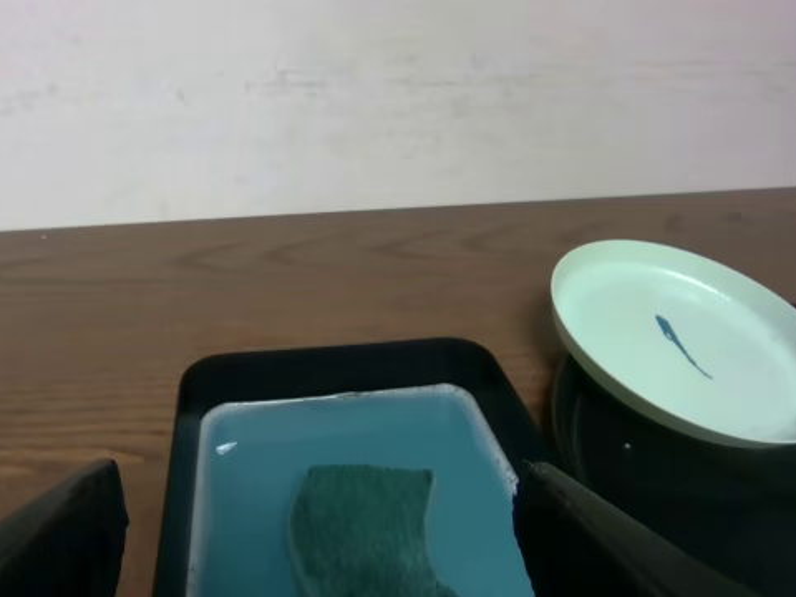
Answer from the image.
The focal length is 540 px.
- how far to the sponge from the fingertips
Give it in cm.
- 16cm
